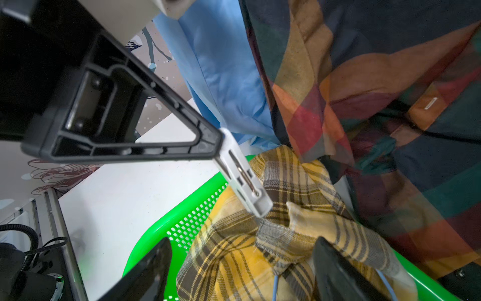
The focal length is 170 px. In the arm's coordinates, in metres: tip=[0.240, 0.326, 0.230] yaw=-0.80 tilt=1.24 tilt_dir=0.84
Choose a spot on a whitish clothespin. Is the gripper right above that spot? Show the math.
Whitish clothespin: at (242, 177)
Where the gripper would land: (261, 283)
Error right in the picture ~ 0.003 m
Error up in the picture ~ 0.029 m
Picture right, in the arm's axes = (cos(yaw), sin(yaw)) = (cos(-0.80), sin(-0.80)) = (0.697, -0.717)
Picture up, in the arm's axes = (-sin(yaw), cos(yaw)) = (0.717, 0.697)
Move = error right * picture right + error up * picture up = 0.003 * (0.697, -0.717) + 0.029 * (0.717, 0.697) = (0.023, 0.018) m
New position = tip + move = (0.240, 0.326) + (0.023, 0.018) = (0.263, 0.344) m
Length of the move = sqrt(0.023**2 + 0.018**2) = 0.029 m
Lined up (within 0.02 m)? 0.029 >= 0.02, so no
